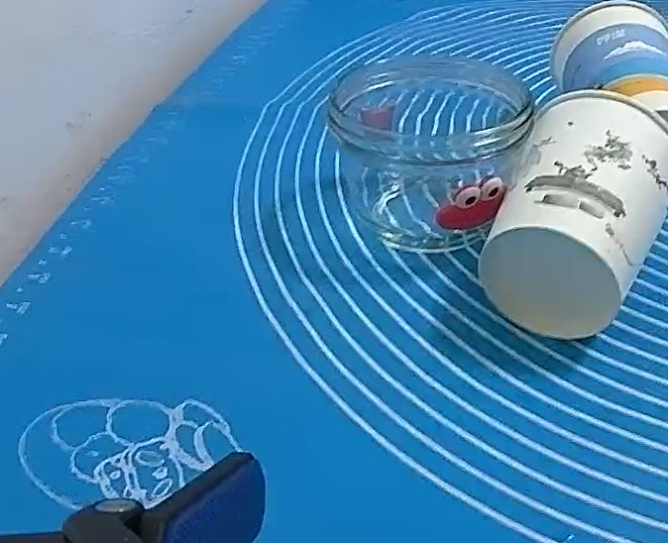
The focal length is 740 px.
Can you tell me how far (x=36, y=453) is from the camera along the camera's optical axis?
238 millimetres

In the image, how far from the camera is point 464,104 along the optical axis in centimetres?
31.8

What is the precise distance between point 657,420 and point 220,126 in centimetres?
28.8

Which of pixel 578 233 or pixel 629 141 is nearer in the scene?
pixel 578 233

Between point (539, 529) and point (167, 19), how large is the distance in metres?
0.40

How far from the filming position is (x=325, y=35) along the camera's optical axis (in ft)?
1.72

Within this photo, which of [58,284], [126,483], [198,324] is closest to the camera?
[126,483]

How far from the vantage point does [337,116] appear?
0.931ft

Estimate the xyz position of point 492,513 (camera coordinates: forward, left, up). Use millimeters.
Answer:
(207, -45, -72)

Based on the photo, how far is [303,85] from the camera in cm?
45.2

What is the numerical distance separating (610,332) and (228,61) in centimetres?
33.5

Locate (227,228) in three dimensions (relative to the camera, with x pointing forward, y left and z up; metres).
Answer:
(0.333, 0.049, 0.019)

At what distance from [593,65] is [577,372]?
0.17 meters

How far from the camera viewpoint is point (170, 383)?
26.0 centimetres

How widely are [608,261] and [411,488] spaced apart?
0.315ft

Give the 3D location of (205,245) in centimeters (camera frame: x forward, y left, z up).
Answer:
(32.5, 5.7, 1.2)

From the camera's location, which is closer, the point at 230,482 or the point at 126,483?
the point at 230,482

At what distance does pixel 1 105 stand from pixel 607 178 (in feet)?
0.90

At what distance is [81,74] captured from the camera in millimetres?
389

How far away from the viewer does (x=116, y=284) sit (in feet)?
1.01

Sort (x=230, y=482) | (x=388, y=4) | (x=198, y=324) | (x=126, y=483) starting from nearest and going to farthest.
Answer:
1. (x=230, y=482)
2. (x=126, y=483)
3. (x=198, y=324)
4. (x=388, y=4)

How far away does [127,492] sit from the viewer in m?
0.22
